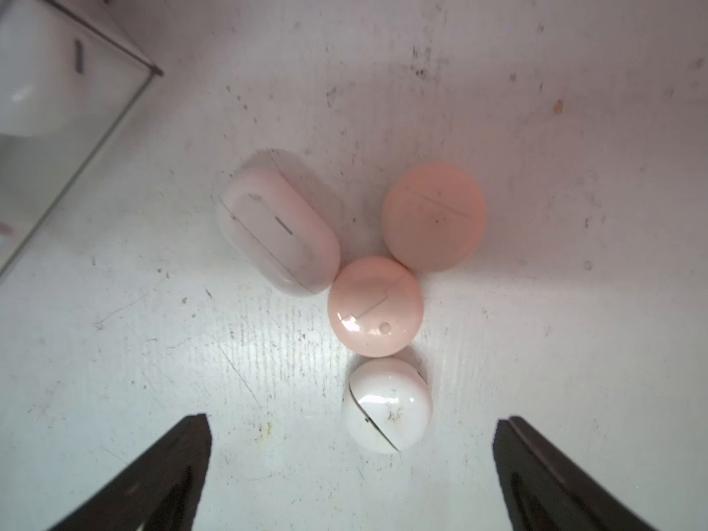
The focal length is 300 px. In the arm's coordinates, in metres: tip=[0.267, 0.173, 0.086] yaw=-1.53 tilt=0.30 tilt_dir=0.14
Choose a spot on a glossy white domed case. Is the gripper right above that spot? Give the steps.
Glossy white domed case: pixel (389, 405)
Spot straight below the gripper: (363, 352)
Error right in the picture ≈ 0.013 m
Error up in the picture ≈ -0.028 m
Picture right, in the arm's axes = (cos(yaw), sin(yaw)) = (cos(-1.53), sin(-1.53)) = (0.041, -0.999)
Picture up, in the arm's axes = (-sin(yaw), cos(yaw)) = (0.999, 0.041)
Move = error right × picture right + error up × picture up = 0.013 × (0.041, -0.999) + (-0.028) × (0.999, 0.041) = (-0.027, -0.014) m
Target = tip + move = (0.267, 0.173) + (-0.027, -0.014) = (0.240, 0.159) m
Distance to move = √((-0.027)² + (-0.014)²) = 0.030 m
Lined up (within 0.02 m)? 0.030 ≥ 0.02, so no
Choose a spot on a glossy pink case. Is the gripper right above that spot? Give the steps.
Glossy pink case: pixel (375, 306)
Spot straight below the gripper: (363, 352)
Error right in the picture ≈ 0.005 m
Error up in the picture ≈ 0.023 m
Picture right, in the arm's axes = (cos(yaw), sin(yaw)) = (cos(-1.53), sin(-1.53)) = (0.041, -0.999)
Picture up, in the arm's axes = (-sin(yaw), cos(yaw)) = (0.999, 0.041)
Move = error right × picture right + error up × picture up = 0.005 × (0.041, -0.999) + 0.023 × (0.999, 0.041) = (0.023, -0.004) m
Target = tip + move = (0.267, 0.173) + (0.023, -0.004) = (0.290, 0.169) m
Distance to move = √(0.023² + (-0.004)²) = 0.023 m
Lined up (within 0.02 m)? 0.023 ≥ 0.02, so no
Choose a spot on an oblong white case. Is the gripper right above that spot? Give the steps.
Oblong white case: pixel (278, 231)
Spot straight below the gripper: (363, 352)
Error right in the picture ≈ -0.040 m
Error up in the picture ≈ 0.058 m
Picture right, in the arm's axes = (cos(yaw), sin(yaw)) = (cos(-1.53), sin(-1.53)) = (0.041, -0.999)
Picture up, in the arm's axes = (-sin(yaw), cos(yaw)) = (0.999, 0.041)
Move = error right × picture right + error up × picture up = -0.040 × (0.041, -0.999) + 0.058 × (0.999, 0.041) = (0.056, 0.042) m
Target = tip + move = (0.267, 0.173) + (0.056, 0.042) = (0.323, 0.215) m
Distance to move = √(0.056² + 0.042²) = 0.070 m
Lined up (within 0.02 m)? 0.070 ≥ 0.02, so no
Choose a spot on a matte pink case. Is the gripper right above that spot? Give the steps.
Matte pink case: pixel (435, 217)
Spot straight below the gripper: (363, 352)
Error right in the picture ≈ 0.032 m
Error up in the picture ≈ 0.064 m
Picture right, in the arm's axes = (cos(yaw), sin(yaw)) = (cos(-1.53), sin(-1.53)) = (0.041, -0.999)
Picture up, in the arm's axes = (-sin(yaw), cos(yaw)) = (0.999, 0.041)
Move = error right × picture right + error up × picture up = 0.032 × (0.041, -0.999) + 0.064 × (0.999, 0.041) = (0.065, -0.029) m
Target = tip + move = (0.267, 0.173) + (0.065, -0.029) = (0.332, 0.144) m
Distance to move = √(0.065² + (-0.029)²) = 0.071 m
Lined up (within 0.02 m)? 0.071 ≥ 0.02, so no
